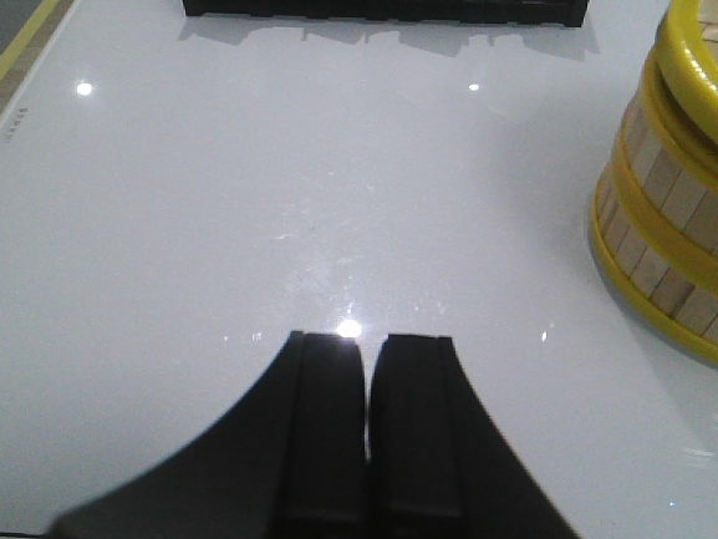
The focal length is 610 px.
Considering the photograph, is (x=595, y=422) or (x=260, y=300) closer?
(x=595, y=422)

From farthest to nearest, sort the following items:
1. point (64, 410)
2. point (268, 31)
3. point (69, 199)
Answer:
point (268, 31)
point (69, 199)
point (64, 410)

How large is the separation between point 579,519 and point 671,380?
0.108 meters

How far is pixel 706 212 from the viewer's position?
1.049 feet

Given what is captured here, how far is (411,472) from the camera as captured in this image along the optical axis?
0.264 feet

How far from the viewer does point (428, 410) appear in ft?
0.305

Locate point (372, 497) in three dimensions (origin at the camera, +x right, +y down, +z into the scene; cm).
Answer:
(0.2, 3.1, 8.5)

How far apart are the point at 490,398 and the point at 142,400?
0.681 feet

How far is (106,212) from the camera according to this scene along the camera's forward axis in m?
0.462

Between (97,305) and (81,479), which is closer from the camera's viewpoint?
(81,479)

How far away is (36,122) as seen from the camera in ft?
1.725

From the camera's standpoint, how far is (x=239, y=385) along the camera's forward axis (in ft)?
1.229

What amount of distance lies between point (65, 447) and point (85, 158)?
0.804ft

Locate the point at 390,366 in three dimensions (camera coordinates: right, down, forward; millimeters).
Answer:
(5, 16, 104)

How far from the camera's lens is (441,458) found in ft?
0.272

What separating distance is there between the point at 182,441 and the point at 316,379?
0.925ft

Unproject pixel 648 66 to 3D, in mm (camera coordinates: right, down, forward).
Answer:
(167, -117, 346)

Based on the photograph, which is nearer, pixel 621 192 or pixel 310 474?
pixel 310 474

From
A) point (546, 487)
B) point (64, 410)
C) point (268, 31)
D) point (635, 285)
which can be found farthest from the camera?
point (268, 31)

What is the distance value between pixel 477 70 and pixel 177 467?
21.64 inches

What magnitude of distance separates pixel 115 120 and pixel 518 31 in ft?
1.288

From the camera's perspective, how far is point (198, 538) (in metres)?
0.065

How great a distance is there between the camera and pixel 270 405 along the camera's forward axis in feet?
0.293
